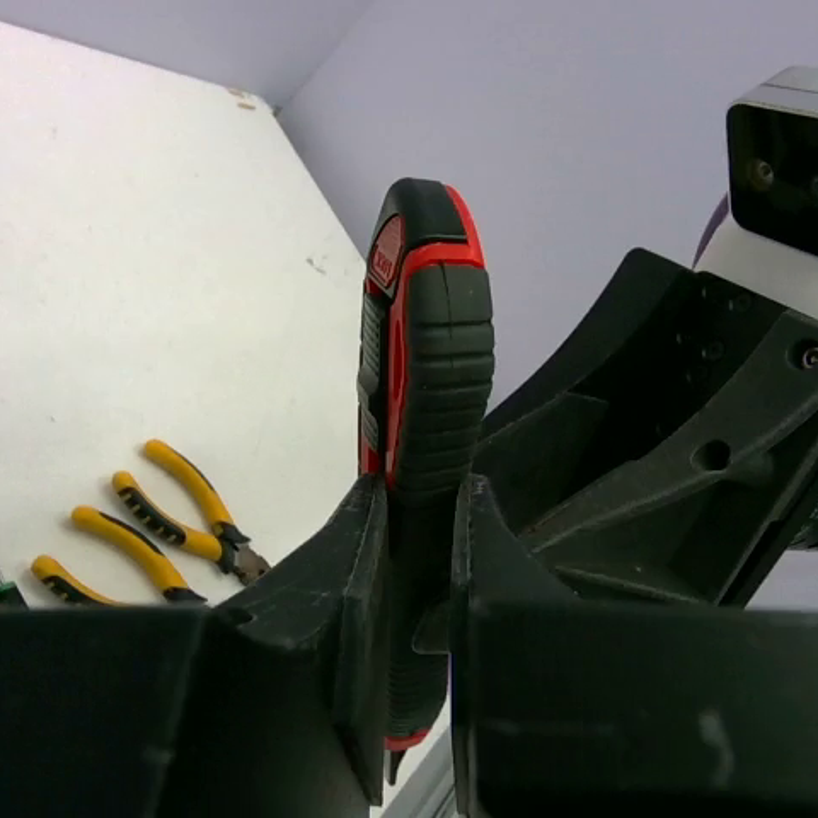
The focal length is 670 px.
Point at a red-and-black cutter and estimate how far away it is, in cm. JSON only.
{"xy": [425, 345], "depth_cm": 11.3}
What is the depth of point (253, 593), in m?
0.08
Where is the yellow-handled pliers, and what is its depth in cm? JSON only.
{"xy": [225, 546], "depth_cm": 44.7}
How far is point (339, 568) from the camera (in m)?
0.09
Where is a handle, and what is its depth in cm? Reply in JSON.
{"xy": [157, 520], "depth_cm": 41.7}
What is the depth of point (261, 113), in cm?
82.2
